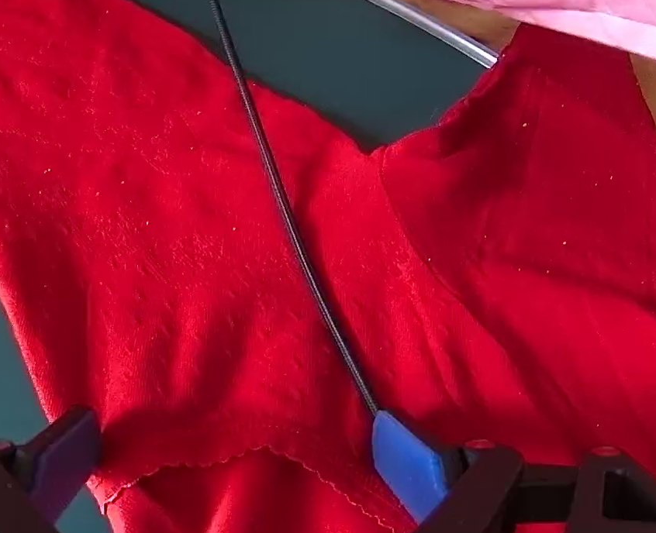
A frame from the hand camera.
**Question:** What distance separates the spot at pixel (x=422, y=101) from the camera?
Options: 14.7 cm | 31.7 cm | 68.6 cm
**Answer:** 31.7 cm

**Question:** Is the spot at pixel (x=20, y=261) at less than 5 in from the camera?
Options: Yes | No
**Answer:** No

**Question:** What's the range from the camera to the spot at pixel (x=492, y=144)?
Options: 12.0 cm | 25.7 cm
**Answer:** 25.7 cm

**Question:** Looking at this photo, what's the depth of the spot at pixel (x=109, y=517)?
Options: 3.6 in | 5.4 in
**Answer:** 5.4 in

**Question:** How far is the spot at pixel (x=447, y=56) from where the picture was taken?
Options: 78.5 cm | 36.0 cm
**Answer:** 36.0 cm

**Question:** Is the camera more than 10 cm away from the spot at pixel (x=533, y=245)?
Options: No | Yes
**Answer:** Yes

